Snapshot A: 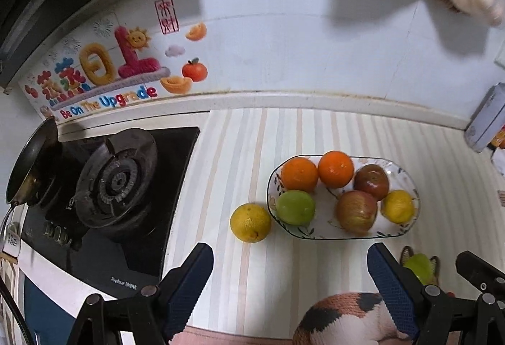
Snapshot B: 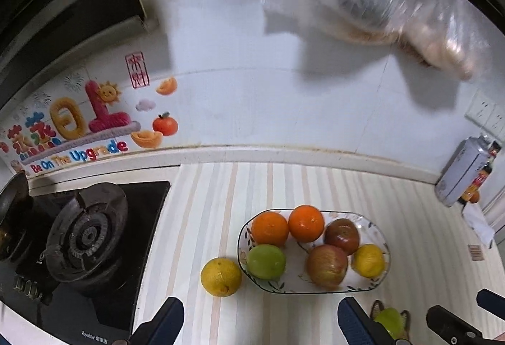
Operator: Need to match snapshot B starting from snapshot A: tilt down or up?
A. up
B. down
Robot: A
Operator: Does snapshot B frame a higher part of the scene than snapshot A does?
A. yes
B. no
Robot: A
